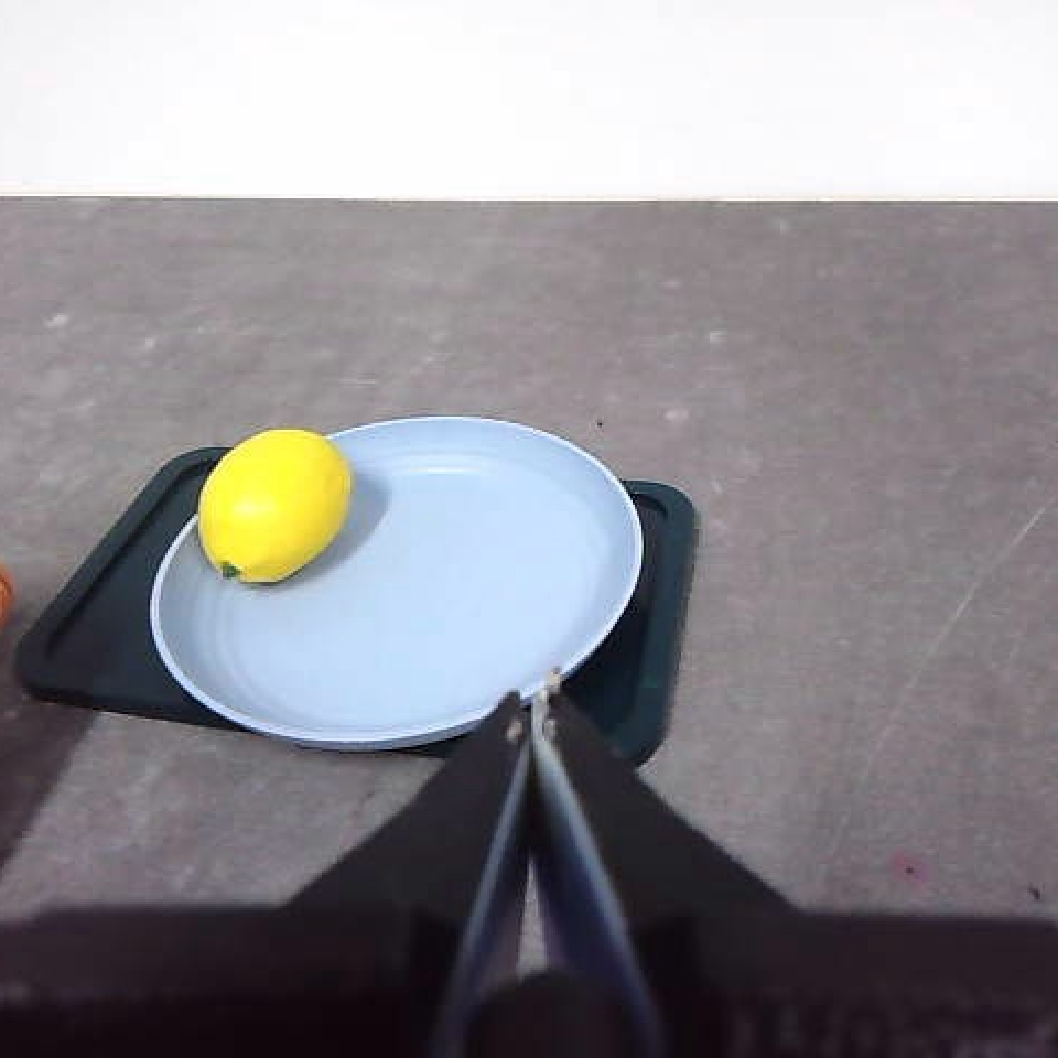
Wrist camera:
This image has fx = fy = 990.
Operator: Width of the lemon at column 274, row 505 please.
Robot: 2.4 in
Operator: So how far away from us is the black tray in this picture?
Robot: 16.3 in
